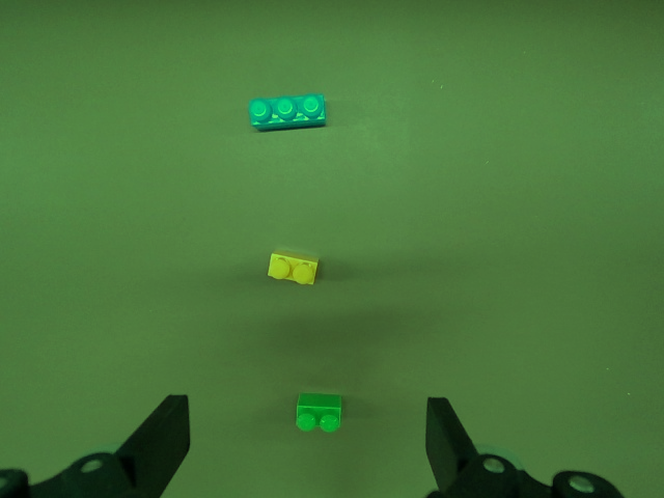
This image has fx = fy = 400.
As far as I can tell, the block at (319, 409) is 567 millimeters from the camera.
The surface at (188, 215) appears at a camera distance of 562 millimeters.
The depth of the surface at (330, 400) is 586 millimeters.
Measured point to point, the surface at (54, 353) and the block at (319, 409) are 402 millimeters apart.
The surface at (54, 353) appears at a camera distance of 592 millimeters.
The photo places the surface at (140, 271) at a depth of 574 millimeters.
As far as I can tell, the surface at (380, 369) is 597 millimeters from the camera.
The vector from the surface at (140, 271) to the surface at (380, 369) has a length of 377 millimeters.
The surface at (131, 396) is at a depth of 603 millimeters.
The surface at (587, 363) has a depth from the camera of 596 millimeters.
